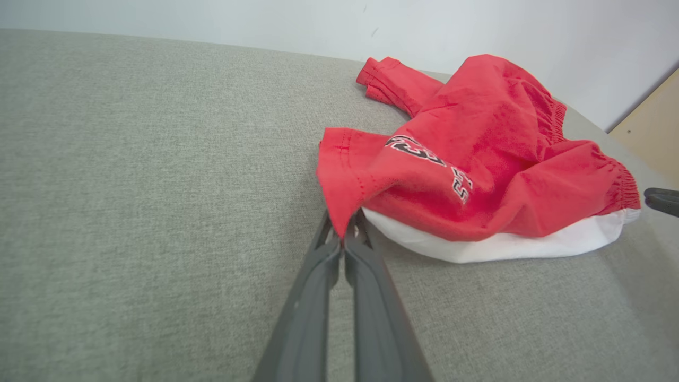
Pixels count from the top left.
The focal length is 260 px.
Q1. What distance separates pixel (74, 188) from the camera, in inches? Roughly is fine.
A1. Its depth is about 5 in.

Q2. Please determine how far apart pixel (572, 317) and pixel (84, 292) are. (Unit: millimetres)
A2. Approximately 269 mm.

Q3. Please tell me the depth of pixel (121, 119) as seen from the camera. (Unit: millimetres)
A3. Roughly 163 mm from the viewpoint.

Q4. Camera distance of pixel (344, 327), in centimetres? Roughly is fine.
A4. It's 12 cm away.

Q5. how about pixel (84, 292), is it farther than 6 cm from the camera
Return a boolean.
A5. True

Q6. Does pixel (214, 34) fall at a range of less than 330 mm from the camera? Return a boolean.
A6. False

